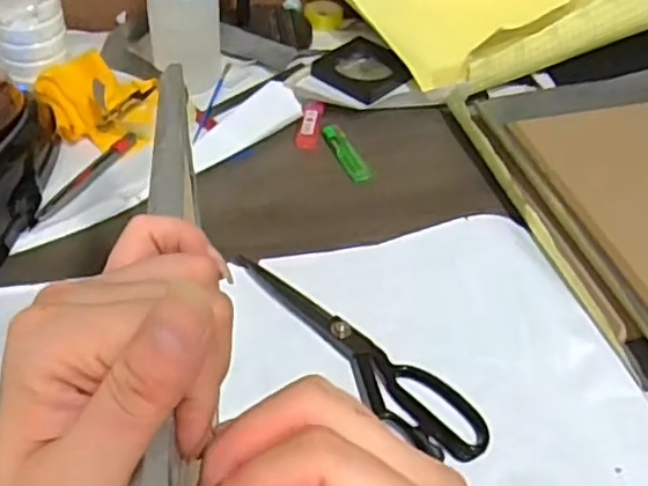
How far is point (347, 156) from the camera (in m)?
0.747
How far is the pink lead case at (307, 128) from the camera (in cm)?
78.4
